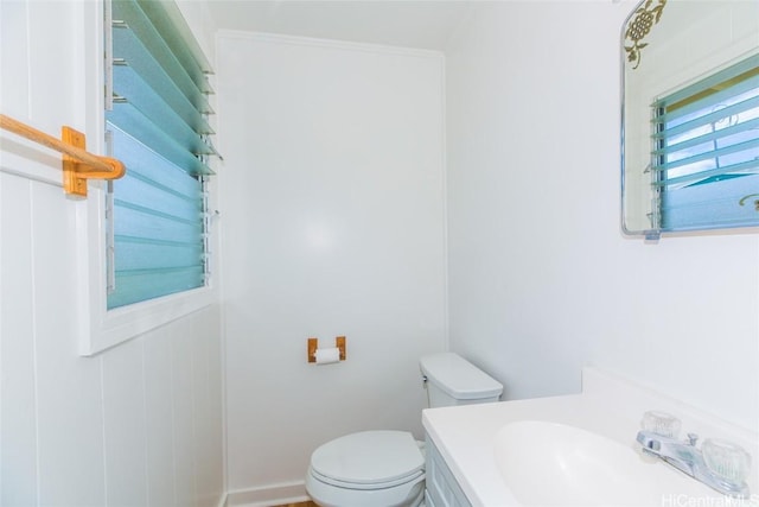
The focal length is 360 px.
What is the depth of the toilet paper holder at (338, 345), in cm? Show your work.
Edges: (306, 351), (346, 348)
Physical span ≈ 20.8 cm
Apparent span = √((346 - 306)² + (351 - 348)²) = 40 px
Depth = focal length × physical span / apparent span = 360 × 20.8 / 40 = 187.2 cm
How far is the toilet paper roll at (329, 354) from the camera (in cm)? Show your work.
Edges: (315, 357), (340, 354)
Physical span ≈ 12.8 cm
Apparent span = √((340 - 315)² + (357 - 354)²) = 25 px
Depth = focal length × physical span / apparent span = 360 × 12.8 / 25 = 184.3 cm
